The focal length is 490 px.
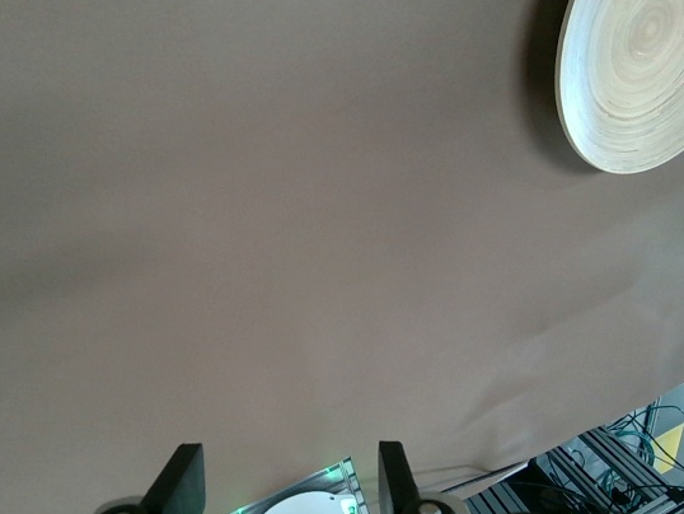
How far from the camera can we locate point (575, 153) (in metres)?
0.61

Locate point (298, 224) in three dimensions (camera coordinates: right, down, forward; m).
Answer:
(-0.045, -0.033, 0.505)

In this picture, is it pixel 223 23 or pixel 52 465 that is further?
pixel 52 465

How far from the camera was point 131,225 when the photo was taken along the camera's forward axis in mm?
434

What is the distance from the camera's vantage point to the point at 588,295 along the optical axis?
74.2cm

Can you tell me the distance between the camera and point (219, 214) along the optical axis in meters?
0.47

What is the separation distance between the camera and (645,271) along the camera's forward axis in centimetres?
76.9

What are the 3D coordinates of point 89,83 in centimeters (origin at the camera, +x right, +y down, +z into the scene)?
(-19.5, -13.4, 37.7)

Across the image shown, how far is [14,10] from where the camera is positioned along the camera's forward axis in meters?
0.35

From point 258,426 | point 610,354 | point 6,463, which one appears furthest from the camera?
point 610,354

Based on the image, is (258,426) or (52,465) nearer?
(52,465)

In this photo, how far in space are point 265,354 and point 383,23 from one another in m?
0.36

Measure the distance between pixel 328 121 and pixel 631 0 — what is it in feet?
1.16

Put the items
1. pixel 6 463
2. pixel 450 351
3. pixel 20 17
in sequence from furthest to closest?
pixel 450 351
pixel 6 463
pixel 20 17

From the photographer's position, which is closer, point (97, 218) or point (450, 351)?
point (97, 218)

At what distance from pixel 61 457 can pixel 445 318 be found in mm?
481

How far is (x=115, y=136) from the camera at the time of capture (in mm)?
400

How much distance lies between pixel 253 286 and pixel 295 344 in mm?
97

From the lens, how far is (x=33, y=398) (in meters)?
0.47

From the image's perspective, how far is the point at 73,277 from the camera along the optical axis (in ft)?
1.43

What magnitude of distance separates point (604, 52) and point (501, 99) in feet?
0.42

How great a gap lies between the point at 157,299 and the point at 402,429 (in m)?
0.42

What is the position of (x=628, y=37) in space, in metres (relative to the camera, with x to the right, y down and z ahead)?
(0.318, -0.243, 0.567)
